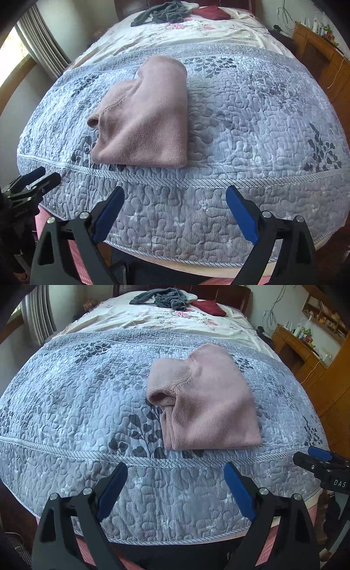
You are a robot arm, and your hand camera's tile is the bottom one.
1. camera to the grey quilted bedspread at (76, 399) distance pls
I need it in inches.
10.6 inches
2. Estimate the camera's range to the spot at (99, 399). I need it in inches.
11.3 inches
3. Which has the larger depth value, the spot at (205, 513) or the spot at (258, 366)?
The spot at (258, 366)
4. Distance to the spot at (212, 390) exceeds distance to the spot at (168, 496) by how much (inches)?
2.4 inches
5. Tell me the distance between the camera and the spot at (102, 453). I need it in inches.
8.7 inches
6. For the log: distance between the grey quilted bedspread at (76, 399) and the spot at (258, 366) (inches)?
27.9 inches
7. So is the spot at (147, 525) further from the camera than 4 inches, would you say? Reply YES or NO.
YES
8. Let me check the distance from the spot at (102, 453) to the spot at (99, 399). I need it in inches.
5.7 inches
